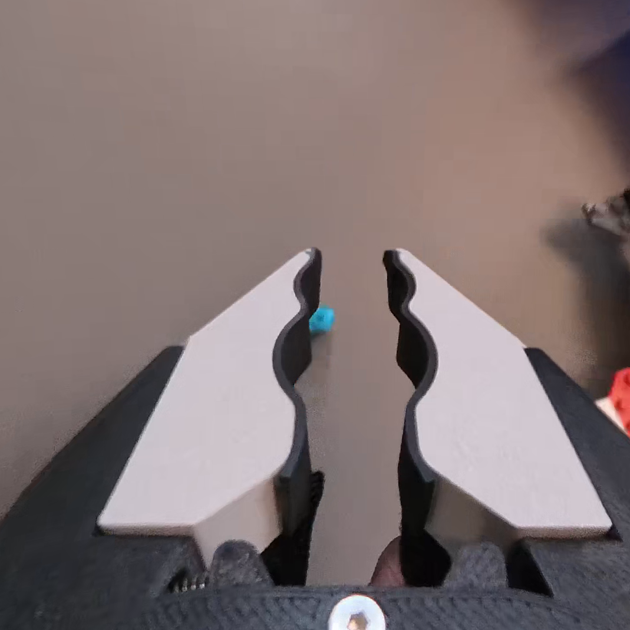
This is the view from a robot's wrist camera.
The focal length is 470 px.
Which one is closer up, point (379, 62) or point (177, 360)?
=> point (177, 360)
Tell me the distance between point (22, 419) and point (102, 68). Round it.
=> 13 centimeters
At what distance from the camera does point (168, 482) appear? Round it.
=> 7 centimeters
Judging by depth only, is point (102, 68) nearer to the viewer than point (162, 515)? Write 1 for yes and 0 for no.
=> 0
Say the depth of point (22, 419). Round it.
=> 18 centimeters
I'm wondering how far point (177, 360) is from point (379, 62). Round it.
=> 16 centimeters
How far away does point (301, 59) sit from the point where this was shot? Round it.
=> 19 centimeters
